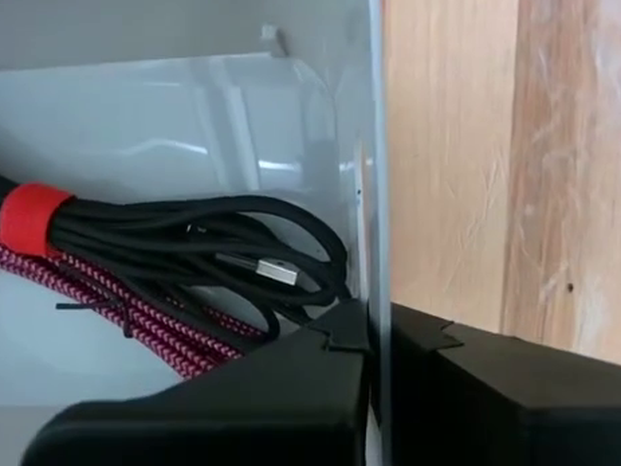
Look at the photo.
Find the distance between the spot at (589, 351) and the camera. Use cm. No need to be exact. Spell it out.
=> Fifteen centimetres.
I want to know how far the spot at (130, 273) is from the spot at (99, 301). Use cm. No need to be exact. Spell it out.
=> Two centimetres.
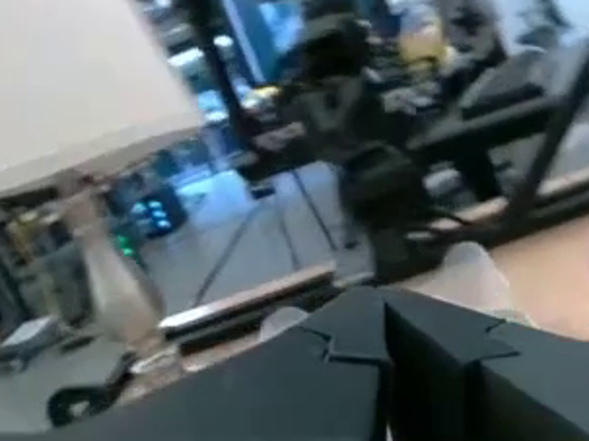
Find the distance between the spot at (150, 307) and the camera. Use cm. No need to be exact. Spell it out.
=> Fifty-seven centimetres.
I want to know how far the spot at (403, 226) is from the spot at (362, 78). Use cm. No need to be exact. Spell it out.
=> Twenty-seven centimetres.
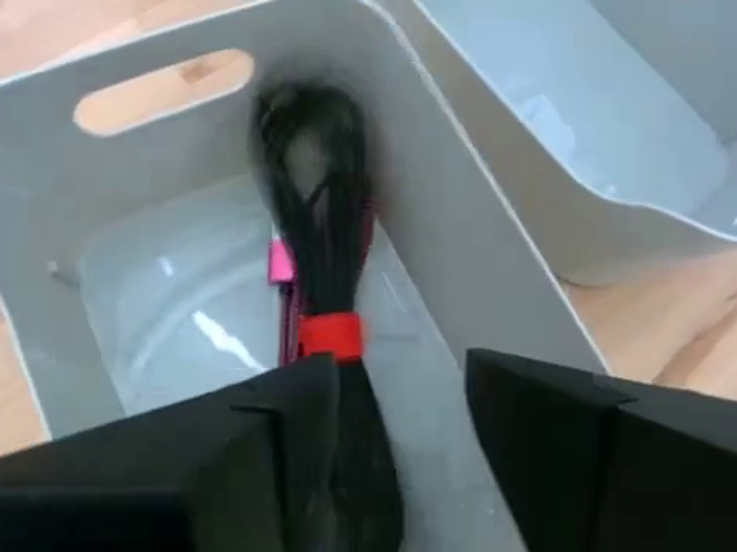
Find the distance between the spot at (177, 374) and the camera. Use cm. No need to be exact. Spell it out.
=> Eighteen centimetres.
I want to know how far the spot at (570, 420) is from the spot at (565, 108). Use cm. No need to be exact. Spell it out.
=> Twenty-one centimetres.
